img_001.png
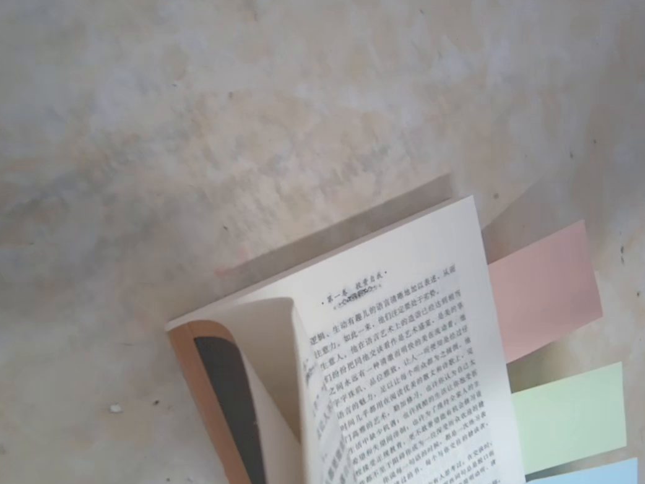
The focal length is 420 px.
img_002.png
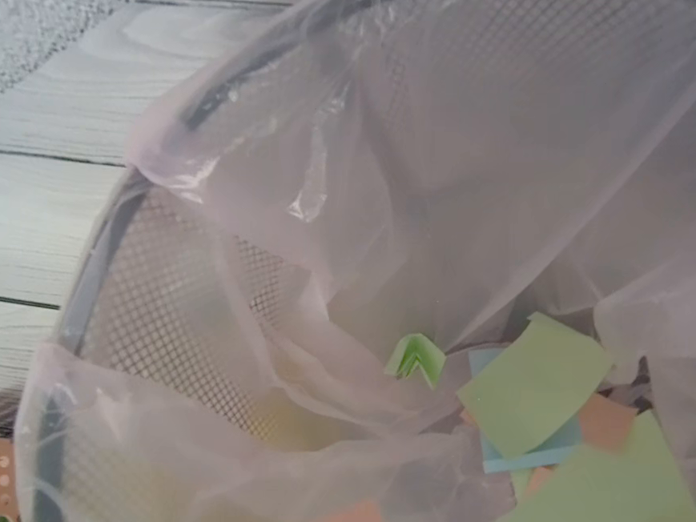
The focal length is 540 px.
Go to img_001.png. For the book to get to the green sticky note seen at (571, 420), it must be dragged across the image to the right.
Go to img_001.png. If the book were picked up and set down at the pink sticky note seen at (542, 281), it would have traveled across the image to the right.
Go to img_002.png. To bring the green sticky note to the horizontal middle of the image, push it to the left.
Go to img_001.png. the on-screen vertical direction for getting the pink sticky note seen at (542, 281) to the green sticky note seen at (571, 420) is down
